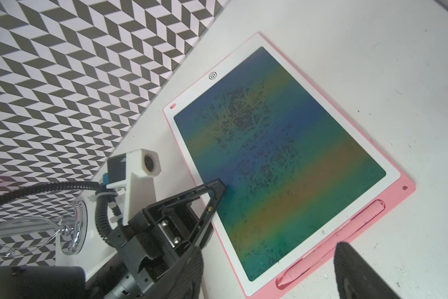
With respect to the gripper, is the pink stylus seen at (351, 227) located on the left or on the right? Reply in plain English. With the gripper as reference, the pink stylus sits to the right.
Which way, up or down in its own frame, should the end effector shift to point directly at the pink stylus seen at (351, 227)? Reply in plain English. In the end effector's frame, the vertical direction toward the pink stylus seen at (351, 227) is down.
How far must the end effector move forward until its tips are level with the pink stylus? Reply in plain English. The forward distance from the fingertips along the approach axis to the pink stylus is 7.5 cm.
